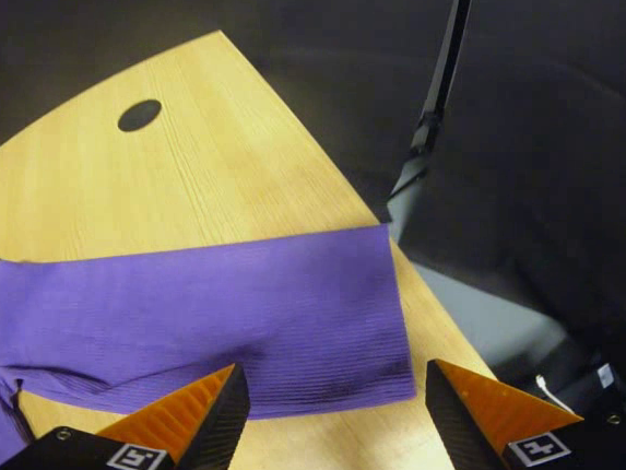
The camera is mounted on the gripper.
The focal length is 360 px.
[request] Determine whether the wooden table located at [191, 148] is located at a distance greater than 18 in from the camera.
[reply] No.
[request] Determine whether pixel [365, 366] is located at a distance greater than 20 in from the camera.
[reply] No.
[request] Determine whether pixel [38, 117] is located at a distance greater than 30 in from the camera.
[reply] No.
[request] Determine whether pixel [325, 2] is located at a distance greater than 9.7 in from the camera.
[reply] Yes.
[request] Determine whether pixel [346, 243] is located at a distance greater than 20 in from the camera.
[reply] No.
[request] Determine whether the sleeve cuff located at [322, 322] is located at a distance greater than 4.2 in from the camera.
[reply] Yes.
